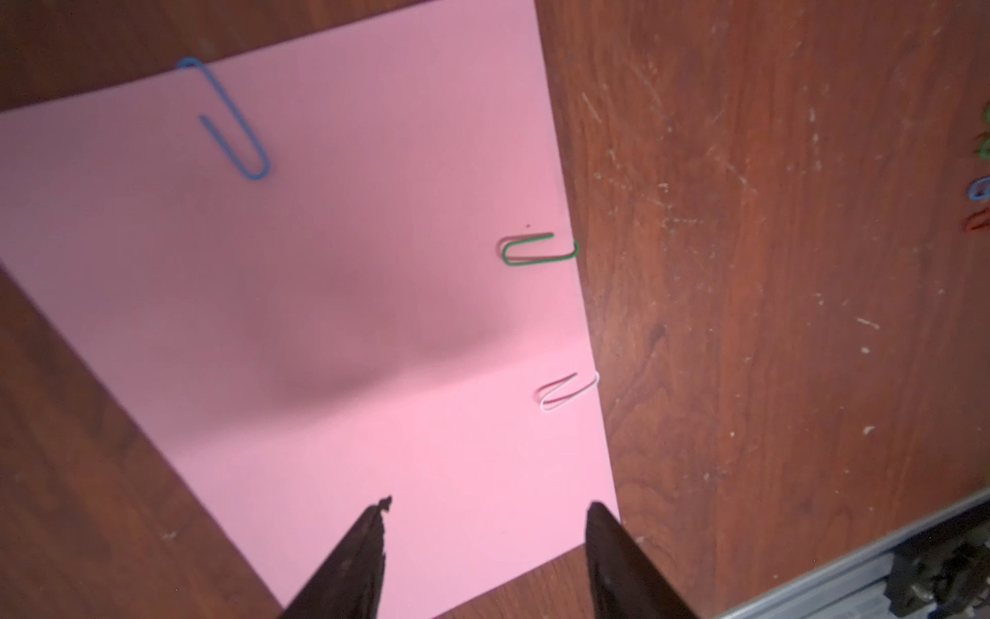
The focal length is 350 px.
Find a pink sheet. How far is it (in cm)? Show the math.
Location: (304, 321)
Edges: (112, 392), (576, 270)
Apparent size = √((576 - 112)² + (392 - 270)²) = 480 px
Actual size ≈ 15.4 cm
Distance from the camera = focal length × actual size / apparent size = 350 × 15.4 / 480 = 11.2 cm
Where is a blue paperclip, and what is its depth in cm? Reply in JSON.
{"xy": [187, 63], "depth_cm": 8.7}
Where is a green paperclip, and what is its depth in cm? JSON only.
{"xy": [541, 237], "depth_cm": 11.9}
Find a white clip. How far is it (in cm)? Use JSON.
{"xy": [548, 405], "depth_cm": 14.2}
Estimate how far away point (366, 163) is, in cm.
10.2
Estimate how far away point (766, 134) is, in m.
0.126
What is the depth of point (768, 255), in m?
0.142
